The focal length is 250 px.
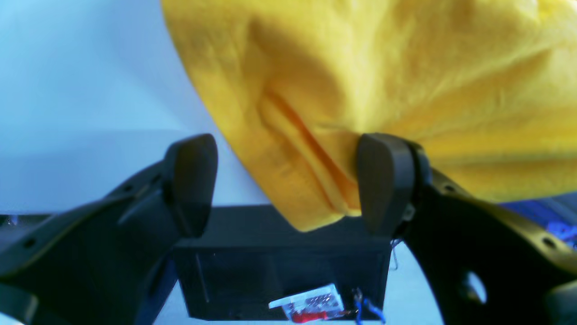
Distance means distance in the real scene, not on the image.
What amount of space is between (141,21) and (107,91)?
3.8 cm

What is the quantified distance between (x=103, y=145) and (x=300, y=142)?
108 mm

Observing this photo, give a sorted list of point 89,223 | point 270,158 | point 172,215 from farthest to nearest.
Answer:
1. point 270,158
2. point 172,215
3. point 89,223

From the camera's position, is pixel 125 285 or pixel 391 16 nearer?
pixel 125 285

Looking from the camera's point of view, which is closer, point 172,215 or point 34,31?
point 172,215

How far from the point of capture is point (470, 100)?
0.10m

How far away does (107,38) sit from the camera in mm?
109

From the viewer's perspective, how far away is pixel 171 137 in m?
0.13

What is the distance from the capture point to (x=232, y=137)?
0.11 metres

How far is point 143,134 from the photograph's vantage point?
0.13 meters

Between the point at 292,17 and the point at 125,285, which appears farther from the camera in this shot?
the point at 292,17

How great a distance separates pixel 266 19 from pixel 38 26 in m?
0.11

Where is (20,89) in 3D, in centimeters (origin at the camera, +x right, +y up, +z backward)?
(-14.0, 3.9, -12.2)

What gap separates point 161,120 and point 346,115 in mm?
90

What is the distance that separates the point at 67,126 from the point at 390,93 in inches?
6.40

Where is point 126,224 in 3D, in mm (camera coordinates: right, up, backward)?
(-44, -16, -65)

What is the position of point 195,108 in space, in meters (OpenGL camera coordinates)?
(-0.046, 0.027, -0.114)

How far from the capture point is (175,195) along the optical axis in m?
0.08

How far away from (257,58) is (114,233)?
0.07 m

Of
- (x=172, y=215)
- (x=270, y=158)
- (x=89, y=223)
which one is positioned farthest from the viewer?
(x=270, y=158)

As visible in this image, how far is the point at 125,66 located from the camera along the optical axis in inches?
4.45

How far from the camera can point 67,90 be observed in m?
0.12

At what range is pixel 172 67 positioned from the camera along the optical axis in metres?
0.11
